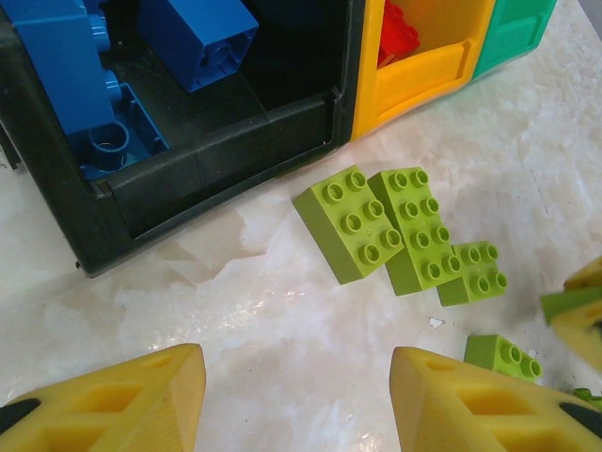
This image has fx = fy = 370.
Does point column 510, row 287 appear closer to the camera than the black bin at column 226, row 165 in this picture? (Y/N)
N

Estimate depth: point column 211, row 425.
0.137 meters

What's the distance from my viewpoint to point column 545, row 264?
0.267 meters

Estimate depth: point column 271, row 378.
0.152 meters

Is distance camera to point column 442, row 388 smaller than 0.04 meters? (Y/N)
N

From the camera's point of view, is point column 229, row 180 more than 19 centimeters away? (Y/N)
N

